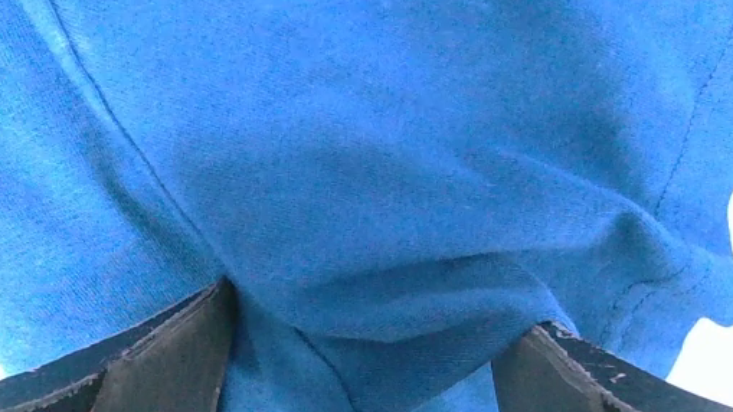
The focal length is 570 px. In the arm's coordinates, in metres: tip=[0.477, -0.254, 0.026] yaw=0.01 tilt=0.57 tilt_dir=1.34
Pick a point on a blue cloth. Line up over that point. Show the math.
Blue cloth: at (448, 117)
Going straight down, the gripper lands at: (358, 299)
Error right in the image: about 0.021 m
Error up in the image: about 0.047 m
Image right, in the arm's axes = (cos(yaw), sin(yaw)) = (cos(0.01), sin(0.01)) = (1.000, 0.010)
Image up, in the arm's axes = (-sin(yaw), cos(yaw)) = (-0.010, 1.000)
Move = error right * image right + error up * image up = 0.021 * (1.000, 0.010) + 0.047 * (-0.010, 1.000) = (0.021, 0.047) m
Goal = tip + move = (0.477, -0.254) + (0.021, 0.047) = (0.498, -0.207) m
Distance to move = sqrt(0.021^2 + 0.047^2) = 0.051 m
Lined up before moving (within 0.02 m)? 0.051 >= 0.02, so no
